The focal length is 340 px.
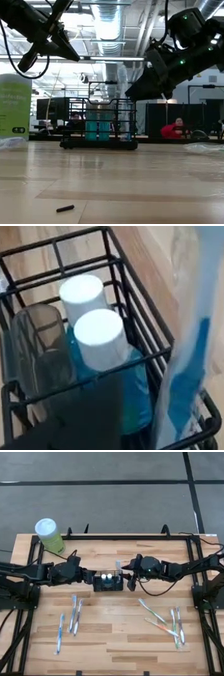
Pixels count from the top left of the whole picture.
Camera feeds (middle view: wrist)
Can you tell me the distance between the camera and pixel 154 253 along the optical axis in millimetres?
357

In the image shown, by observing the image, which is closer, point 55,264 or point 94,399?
point 94,399

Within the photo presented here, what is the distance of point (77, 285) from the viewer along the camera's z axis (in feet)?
0.572

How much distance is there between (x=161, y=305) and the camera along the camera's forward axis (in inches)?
11.88

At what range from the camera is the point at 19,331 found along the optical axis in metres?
0.177

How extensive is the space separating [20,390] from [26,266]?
0.252 m

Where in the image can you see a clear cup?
(36, 352)

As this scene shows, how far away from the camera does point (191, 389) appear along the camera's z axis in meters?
0.116

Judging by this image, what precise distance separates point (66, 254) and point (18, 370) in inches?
9.73

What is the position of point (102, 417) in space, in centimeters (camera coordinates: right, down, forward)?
(-0.2, 1.8, 7.8)

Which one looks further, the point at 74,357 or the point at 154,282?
the point at 154,282

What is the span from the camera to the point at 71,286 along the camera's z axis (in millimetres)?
175

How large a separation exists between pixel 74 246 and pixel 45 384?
26.5 centimetres

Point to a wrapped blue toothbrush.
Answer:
(193, 318)

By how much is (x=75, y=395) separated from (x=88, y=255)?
248mm

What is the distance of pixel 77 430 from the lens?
0.069 metres

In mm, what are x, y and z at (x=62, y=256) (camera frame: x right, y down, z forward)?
(-54, -90, 379)

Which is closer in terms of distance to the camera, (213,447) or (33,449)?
(33,449)

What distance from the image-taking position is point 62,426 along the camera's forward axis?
0.231ft
